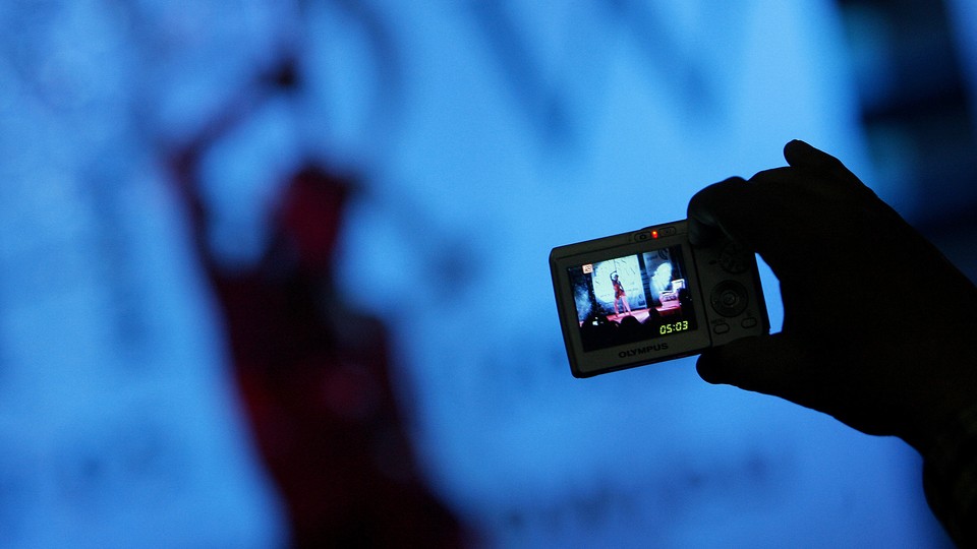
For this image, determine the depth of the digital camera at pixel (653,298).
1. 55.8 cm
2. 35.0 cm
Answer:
1
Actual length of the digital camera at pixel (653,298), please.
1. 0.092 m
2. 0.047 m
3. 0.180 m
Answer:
1
